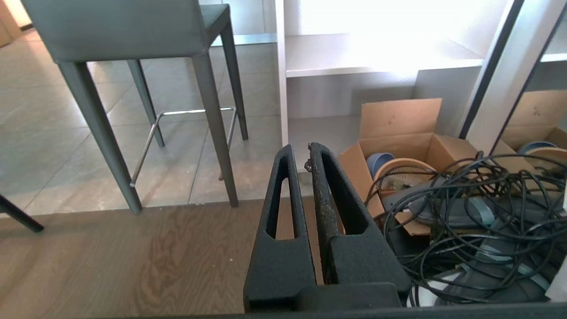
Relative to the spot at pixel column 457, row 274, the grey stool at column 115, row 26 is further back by 15.5cm.
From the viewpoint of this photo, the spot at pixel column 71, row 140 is 139.0cm away.
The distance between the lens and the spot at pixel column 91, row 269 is 85.4cm.
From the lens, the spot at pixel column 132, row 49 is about 68.1cm away.
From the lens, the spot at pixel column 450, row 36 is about 91.4cm away.
